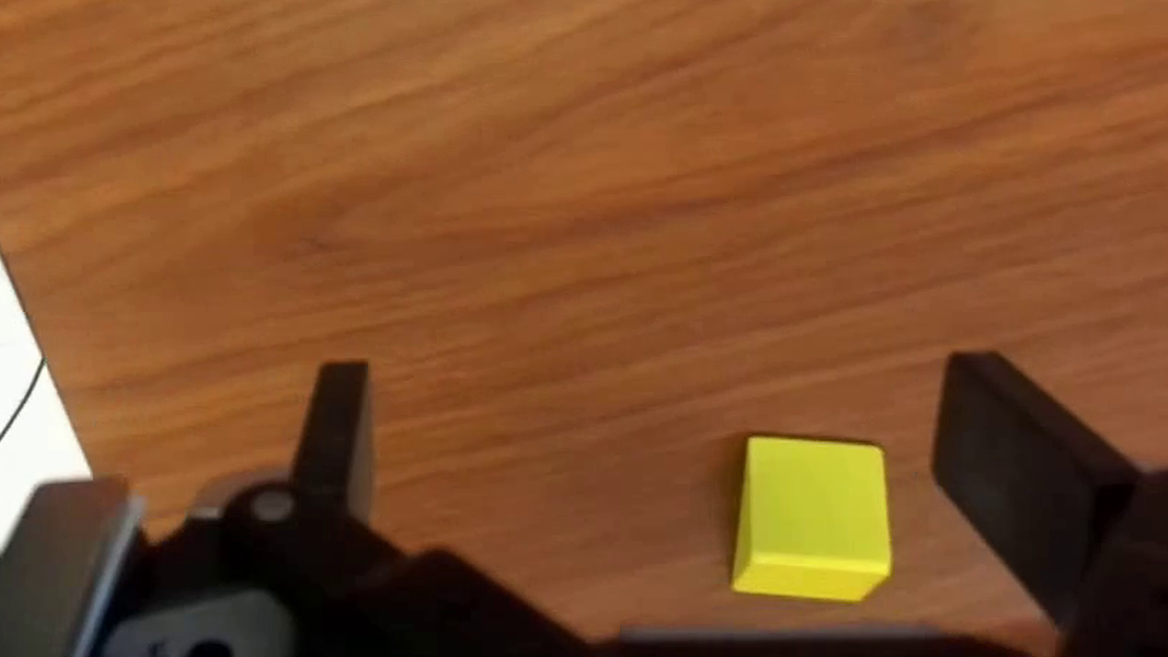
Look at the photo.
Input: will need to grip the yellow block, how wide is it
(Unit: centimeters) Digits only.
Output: 3.4
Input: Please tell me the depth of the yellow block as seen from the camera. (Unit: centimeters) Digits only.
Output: 24.2
